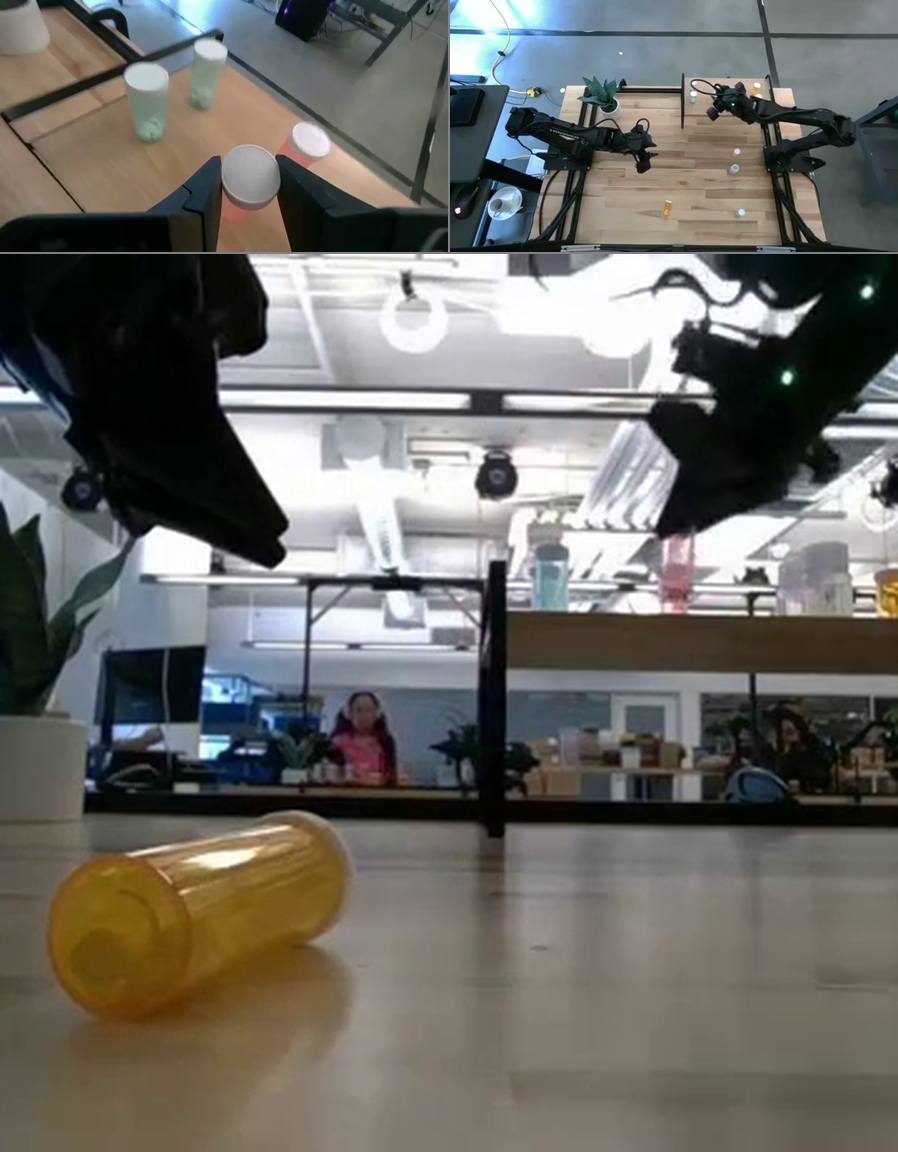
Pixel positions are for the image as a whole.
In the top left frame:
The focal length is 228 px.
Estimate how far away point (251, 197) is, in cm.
8.5
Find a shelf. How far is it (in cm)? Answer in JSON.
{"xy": [91, 174], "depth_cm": 15.7}
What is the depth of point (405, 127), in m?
2.012
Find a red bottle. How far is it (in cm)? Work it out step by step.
Pixel: (250, 178)
Endpoints: (250, 145), (250, 211)
Size in pixels = 211 - 145 = 66 px
Real size ≈ 2.8 cm
Distance from the camera = focal length · real size / size in pixels = 228 · 2.8 / 66 = 9.7 cm
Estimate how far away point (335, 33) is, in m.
2.835
